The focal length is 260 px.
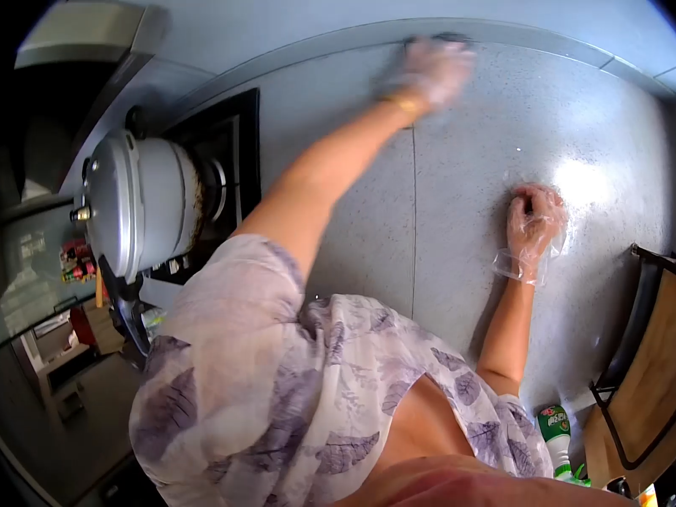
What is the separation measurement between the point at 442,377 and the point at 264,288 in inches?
7.04

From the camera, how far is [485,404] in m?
0.200

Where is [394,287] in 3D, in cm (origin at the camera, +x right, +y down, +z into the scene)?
(9.1, 5.5, 41.5)

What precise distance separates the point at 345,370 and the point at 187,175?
38.0cm

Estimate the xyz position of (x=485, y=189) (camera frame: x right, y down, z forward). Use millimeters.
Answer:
(212, -97, 327)

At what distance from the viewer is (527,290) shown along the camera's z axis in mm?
292

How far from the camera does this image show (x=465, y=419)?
7.05 inches

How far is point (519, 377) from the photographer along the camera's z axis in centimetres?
30.7

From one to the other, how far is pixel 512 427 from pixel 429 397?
0.114m

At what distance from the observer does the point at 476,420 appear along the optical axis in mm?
188

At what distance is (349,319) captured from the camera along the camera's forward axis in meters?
0.240

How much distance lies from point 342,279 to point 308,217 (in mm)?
197

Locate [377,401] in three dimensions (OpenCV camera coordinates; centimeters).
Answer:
(2.6, 10.2, 15.9)

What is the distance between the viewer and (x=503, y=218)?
1.065 ft

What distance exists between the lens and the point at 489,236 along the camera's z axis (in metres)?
0.340

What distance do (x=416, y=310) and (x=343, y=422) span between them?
0.305m

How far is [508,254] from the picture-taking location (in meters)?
0.308
